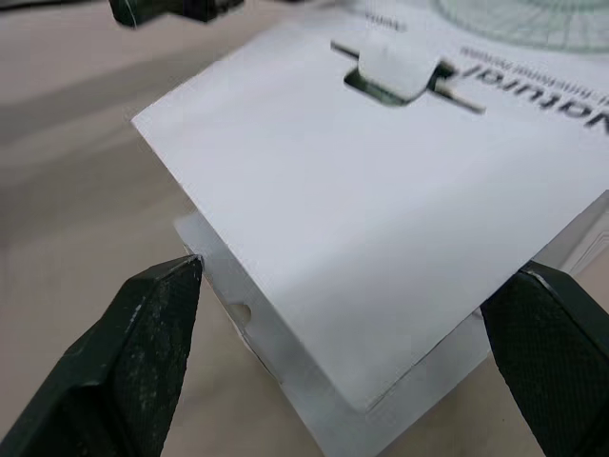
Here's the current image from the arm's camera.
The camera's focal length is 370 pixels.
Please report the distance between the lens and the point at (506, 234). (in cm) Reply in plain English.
The estimated depth of the point at (506, 234) from the camera is 8.4 cm.
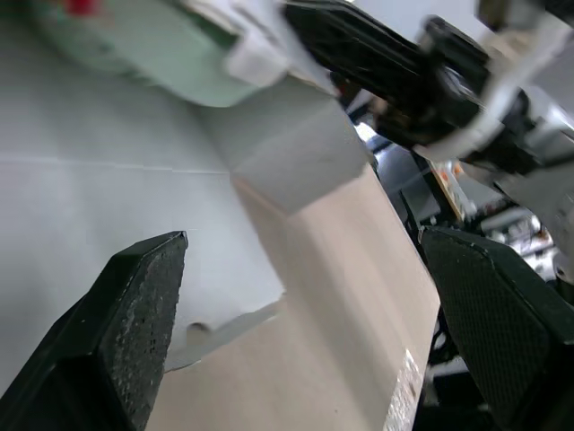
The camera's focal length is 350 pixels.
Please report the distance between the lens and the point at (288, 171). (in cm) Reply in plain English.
The estimated depth of the point at (288, 171) from the camera is 24.7 cm.
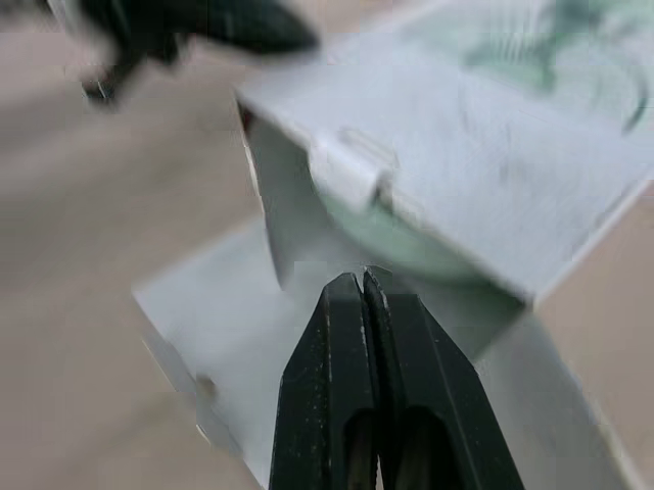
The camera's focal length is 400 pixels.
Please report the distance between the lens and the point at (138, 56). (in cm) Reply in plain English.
The estimated depth of the point at (138, 56) from the camera is 17.9 cm.
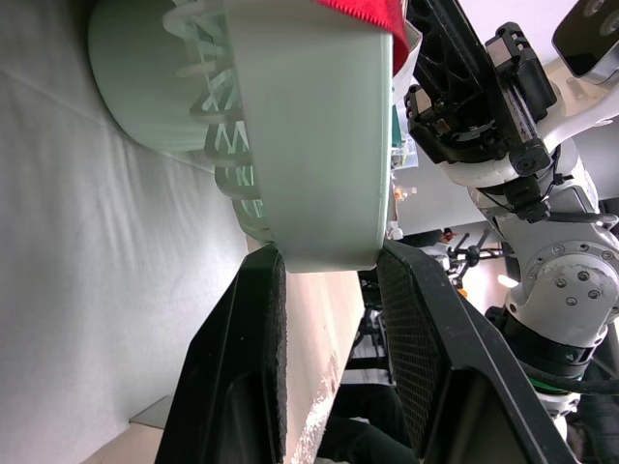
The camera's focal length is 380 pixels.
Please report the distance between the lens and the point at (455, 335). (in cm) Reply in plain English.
The estimated depth of the point at (455, 335) from the camera is 6.1 cm.
